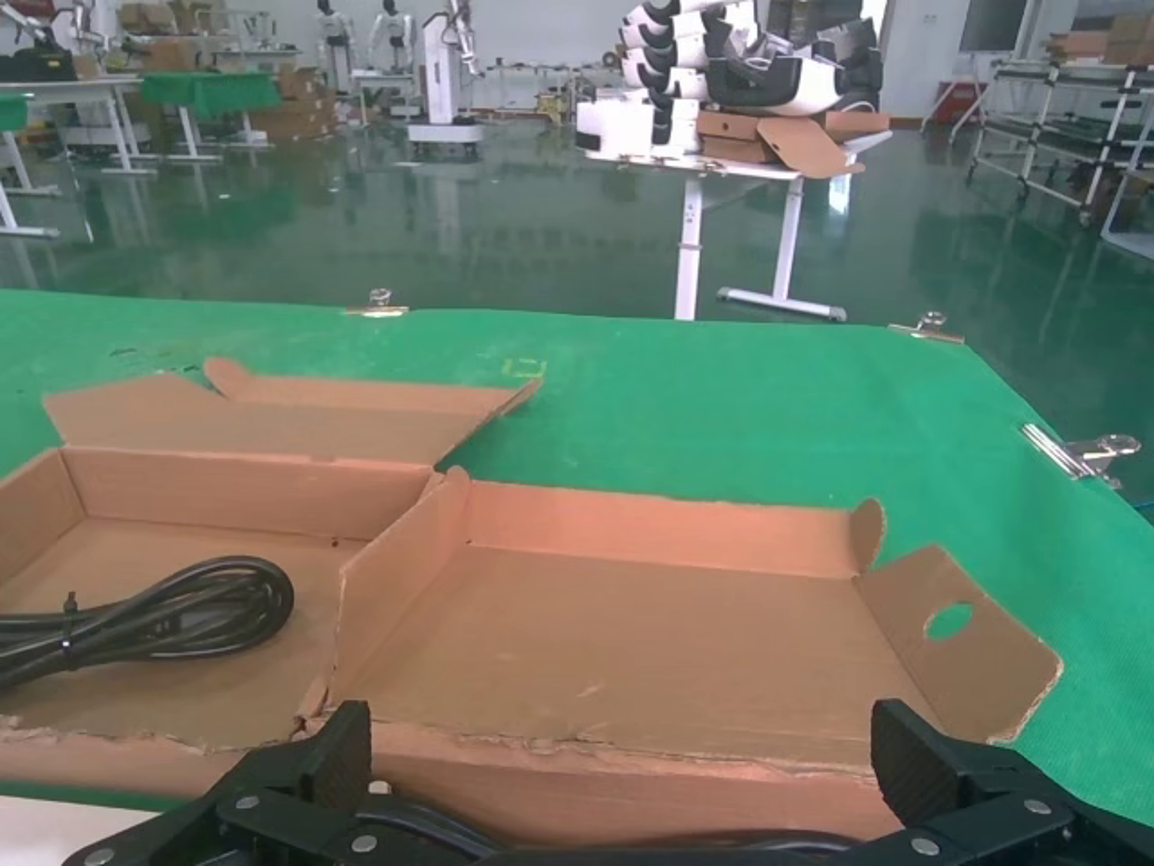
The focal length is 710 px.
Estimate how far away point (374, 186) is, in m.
4.319
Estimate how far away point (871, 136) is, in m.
1.741
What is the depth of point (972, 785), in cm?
10.8
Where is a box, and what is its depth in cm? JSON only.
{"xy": [586, 668], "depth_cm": 30.6}
